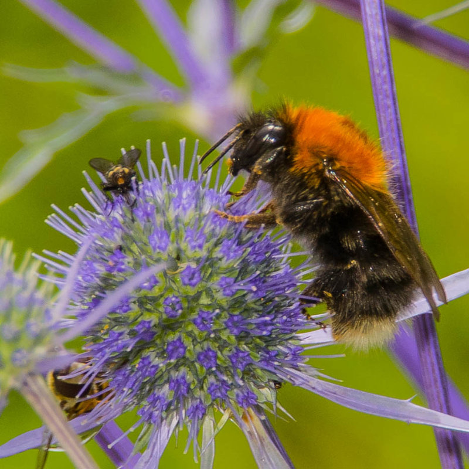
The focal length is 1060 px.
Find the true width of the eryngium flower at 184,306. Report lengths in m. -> around 0.016 m
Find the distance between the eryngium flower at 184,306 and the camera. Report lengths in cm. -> around 6.4 cm
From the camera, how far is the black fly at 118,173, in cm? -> around 6.7 cm
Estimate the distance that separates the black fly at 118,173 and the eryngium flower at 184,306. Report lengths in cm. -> around 1.0 cm
